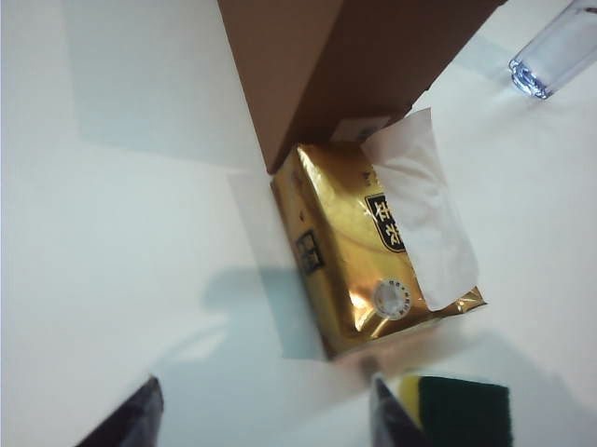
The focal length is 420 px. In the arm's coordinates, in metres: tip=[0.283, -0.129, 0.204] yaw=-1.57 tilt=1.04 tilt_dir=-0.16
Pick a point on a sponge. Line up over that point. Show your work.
Sponge: pixel (461, 413)
Going straight down, the gripper lands at: (203, 435)
Offset right in the image: about 0.158 m
Offset up in the image: about 0.016 m
Image right, in the arm's axes = (cos(yaw), sin(yaw)) = (cos(-1.57), sin(-1.57)) = (0.001, -1.000)
Image up, in the arm's axes = (-sin(yaw), cos(yaw)) = (1.000, 0.001)
Move = offset right * image right + offset up * image up = 0.158 * (0.001, -1.000) + 0.016 * (1.000, 0.001) = (0.016, -0.158) m
Goal = tip + move = (0.283, -0.129) + (0.016, -0.158) = (0.299, -0.287) m
Length of the move = sqrt(0.016^2 + (-0.158)^2) = 0.159 m
Lined up to begin with (within 0.02 m)? 0.159 >= 0.02, so no
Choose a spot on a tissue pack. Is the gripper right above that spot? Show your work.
Tissue pack: pixel (359, 278)
Going straight down, the gripper lands at: (203, 435)
Offset right in the image: about 0.076 m
Offset up in the image: about 0.084 m
Image right, in the arm's axes = (cos(yaw), sin(yaw)) = (cos(-1.57), sin(-1.57)) = (0.001, -1.000)
Image up, in the arm's axes = (-sin(yaw), cos(yaw)) = (1.000, 0.001)
Move = offset right * image right + offset up * image up = 0.076 * (0.001, -1.000) + 0.084 * (1.000, 0.001) = (0.084, -0.076) m
Goal = tip + move = (0.283, -0.129) + (0.084, -0.076) = (0.367, -0.205) m
Length of the move = sqrt(0.084^2 + (-0.076)^2) = 0.113 m
Lined up (within 0.02 m)? 0.113 >= 0.02, so no
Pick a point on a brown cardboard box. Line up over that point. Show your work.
Brown cardboard box: pixel (320, 62)
Going straight down, the gripper lands at: (203, 435)
Offset right in the image: about 0.027 m
Offset up in the image: about 0.171 m
Image right, in the arm's axes = (cos(yaw), sin(yaw)) = (cos(-1.57), sin(-1.57)) = (0.001, -1.000)
Image up, in the arm's axes = (-sin(yaw), cos(yaw)) = (1.000, 0.001)
Move = offset right * image right + offset up * image up = 0.027 * (0.001, -1.000) + 0.171 * (1.000, 0.001) = (0.171, -0.027) m
Goal = tip + move = (0.283, -0.129) + (0.171, -0.027) = (0.454, -0.156) m
Length of the move = sqrt(0.171^2 + (-0.027)^2) = 0.173 m
Lined up to begin with (within 0.02 m)? 0.173 >= 0.02, so no
